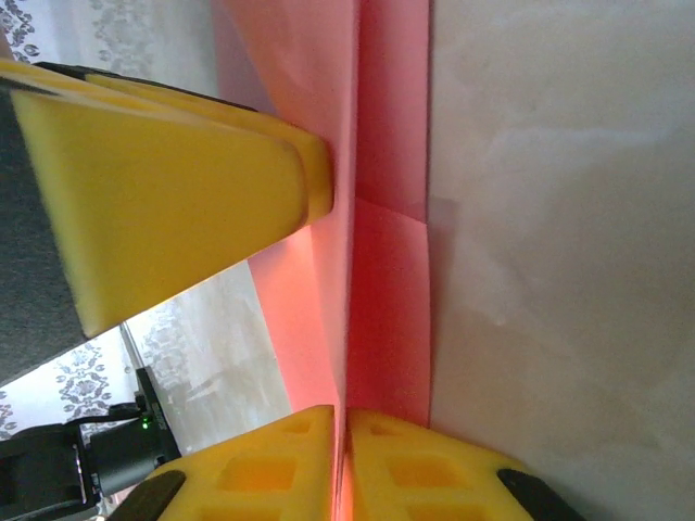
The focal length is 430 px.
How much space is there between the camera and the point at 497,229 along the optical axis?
62 millimetres

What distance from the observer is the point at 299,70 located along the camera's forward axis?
3.72 inches

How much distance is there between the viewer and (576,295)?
0.177 ft

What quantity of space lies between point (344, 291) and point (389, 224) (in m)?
0.021

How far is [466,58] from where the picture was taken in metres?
0.061

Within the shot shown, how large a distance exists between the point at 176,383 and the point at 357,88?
321 millimetres

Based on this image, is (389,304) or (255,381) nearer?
(389,304)

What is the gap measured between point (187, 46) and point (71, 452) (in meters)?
0.398

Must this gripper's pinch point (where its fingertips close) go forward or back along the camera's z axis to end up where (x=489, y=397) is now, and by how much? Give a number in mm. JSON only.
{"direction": "back", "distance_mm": 24}

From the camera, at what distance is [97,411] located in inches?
28.52

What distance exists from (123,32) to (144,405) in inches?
15.46

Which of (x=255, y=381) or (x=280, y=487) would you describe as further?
(x=255, y=381)

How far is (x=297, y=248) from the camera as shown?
11.0 cm

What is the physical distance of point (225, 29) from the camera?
0.417 ft

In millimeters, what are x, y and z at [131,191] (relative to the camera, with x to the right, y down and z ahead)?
(-31, -10, 60)

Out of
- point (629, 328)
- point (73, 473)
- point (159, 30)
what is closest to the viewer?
point (629, 328)

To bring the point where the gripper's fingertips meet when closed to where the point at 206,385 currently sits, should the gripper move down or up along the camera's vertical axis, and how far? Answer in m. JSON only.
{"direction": "down", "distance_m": 0.034}

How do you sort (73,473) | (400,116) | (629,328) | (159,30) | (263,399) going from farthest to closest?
(73,473), (159,30), (263,399), (400,116), (629,328)

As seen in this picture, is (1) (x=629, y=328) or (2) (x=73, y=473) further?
(2) (x=73, y=473)

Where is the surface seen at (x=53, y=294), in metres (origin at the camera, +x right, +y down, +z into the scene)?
(-0.043, 0.004, 0.061)

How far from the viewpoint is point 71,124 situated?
0.056 metres

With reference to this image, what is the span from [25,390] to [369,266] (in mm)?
771

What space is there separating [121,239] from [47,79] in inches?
1.37

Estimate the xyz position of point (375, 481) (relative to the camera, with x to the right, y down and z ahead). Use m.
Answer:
(0.004, 0.031, 0.062)

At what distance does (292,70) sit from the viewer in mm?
97

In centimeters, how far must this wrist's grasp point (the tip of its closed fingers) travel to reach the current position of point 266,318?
5.3

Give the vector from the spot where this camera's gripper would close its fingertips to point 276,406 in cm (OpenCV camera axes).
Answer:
(-2.6, 1.6, 6.0)
